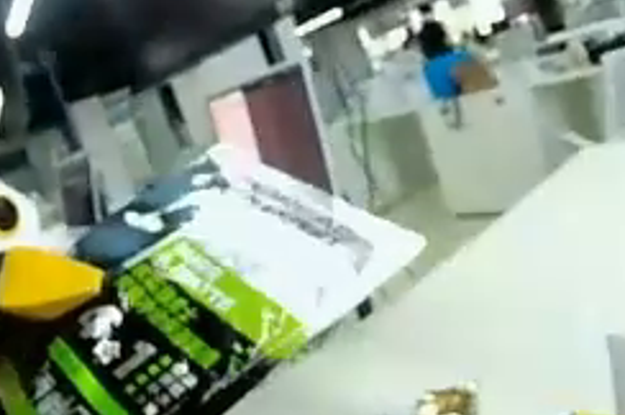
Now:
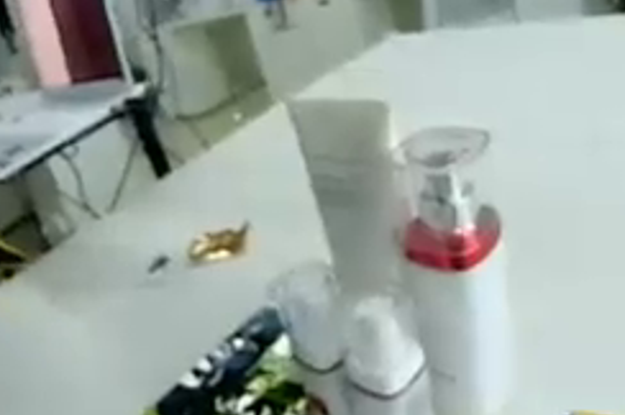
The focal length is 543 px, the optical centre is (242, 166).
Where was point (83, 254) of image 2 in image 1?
[295, 405]
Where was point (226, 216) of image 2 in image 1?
[451, 371]
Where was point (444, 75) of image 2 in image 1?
out of view
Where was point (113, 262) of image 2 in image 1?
out of view
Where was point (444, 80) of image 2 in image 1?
out of view
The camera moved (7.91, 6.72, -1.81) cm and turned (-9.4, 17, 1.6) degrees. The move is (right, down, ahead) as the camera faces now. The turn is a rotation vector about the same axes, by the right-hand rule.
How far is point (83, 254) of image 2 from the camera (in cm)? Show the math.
In image 1: (295, 405)
Lens distortion: too large to triangulate
Depth ≈ 63.8 cm
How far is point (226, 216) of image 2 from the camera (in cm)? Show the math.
In image 1: (451, 371)
Lens distortion: too large to triangulate
Depth ≈ 61.7 cm
